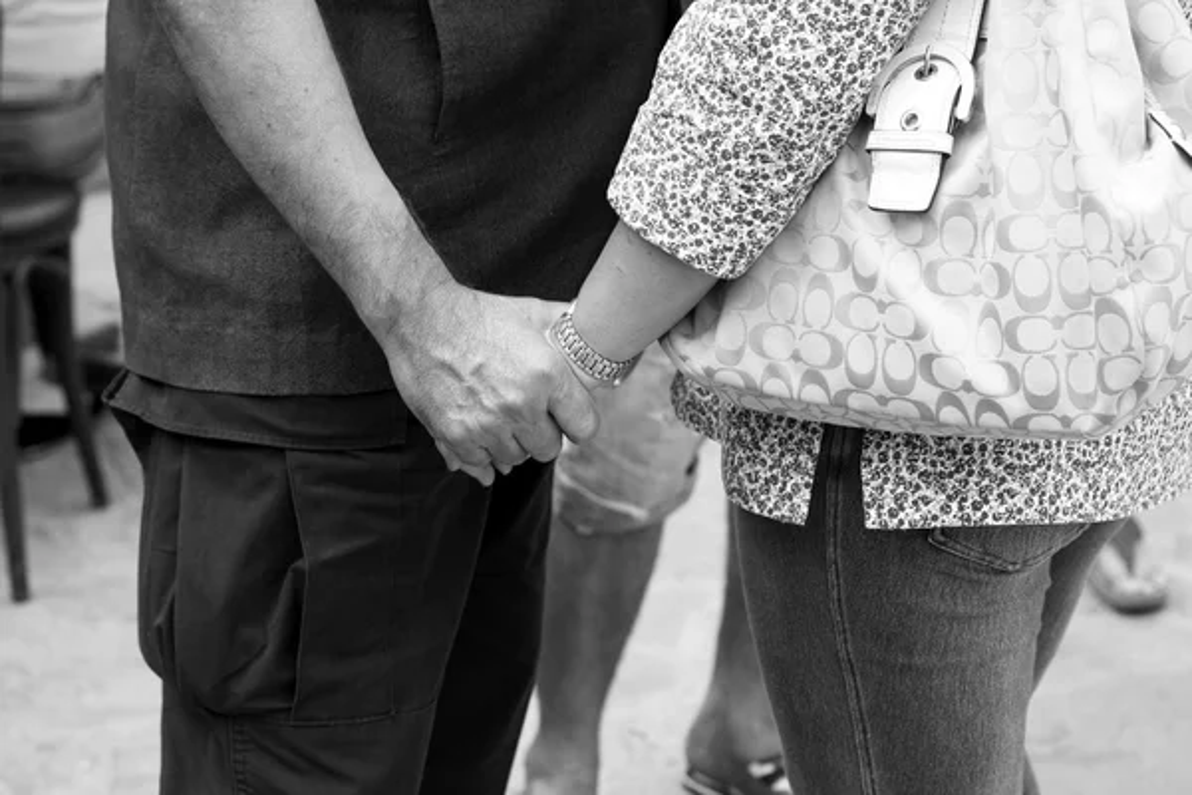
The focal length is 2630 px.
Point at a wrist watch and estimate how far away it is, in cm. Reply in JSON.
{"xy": [589, 352], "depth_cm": 167.6}
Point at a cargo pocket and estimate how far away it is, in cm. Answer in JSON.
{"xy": [285, 581], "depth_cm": 174.8}
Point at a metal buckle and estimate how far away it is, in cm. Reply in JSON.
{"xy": [926, 72], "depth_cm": 152.4}
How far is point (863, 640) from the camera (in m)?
1.659
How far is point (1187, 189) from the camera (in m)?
1.506
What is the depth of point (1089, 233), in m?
1.492
